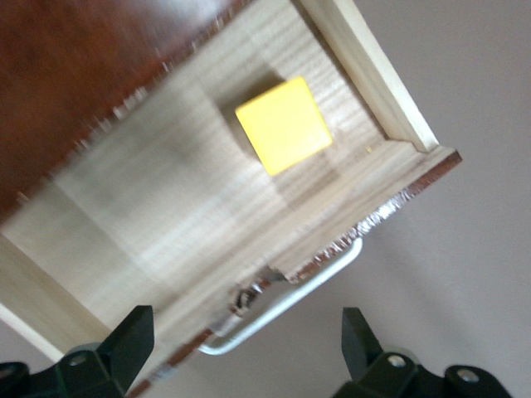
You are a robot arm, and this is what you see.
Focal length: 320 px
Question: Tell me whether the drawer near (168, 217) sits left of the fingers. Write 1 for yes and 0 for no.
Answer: 1

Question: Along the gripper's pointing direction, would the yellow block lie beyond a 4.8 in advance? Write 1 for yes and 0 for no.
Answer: 0

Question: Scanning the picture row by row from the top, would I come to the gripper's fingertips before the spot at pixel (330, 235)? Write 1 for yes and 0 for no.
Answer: 0

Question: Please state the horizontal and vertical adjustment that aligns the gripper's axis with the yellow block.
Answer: right: 0.8 in / up: 4.3 in

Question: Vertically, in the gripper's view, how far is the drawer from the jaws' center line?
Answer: up: 1.6 in

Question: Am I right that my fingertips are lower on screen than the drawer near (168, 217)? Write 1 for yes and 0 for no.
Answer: 1

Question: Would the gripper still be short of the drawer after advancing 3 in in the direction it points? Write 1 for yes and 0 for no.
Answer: 1

